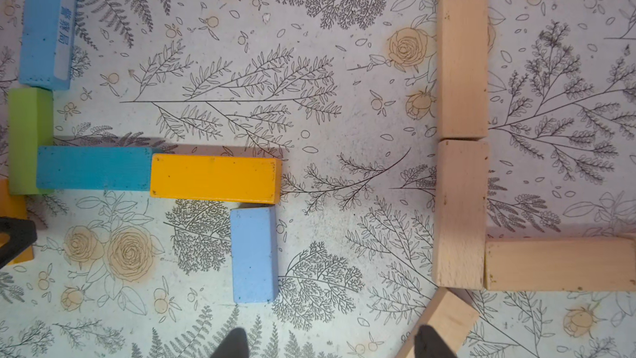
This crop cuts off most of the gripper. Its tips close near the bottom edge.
What is the full left/right, up/down, forward/back move of the jaws toward the plain blocks near x=462, y=65? Round it. Don't use digits.
=> right by nine centimetres, up by six centimetres, forward by fourteen centimetres
What is the full left/right, up/down, forward/back move of the jaws toward the light blue block near x=45, y=23? Round it. Don't use digits.
=> left by twenty-two centimetres, up by nine centimetres, forward by eighteen centimetres
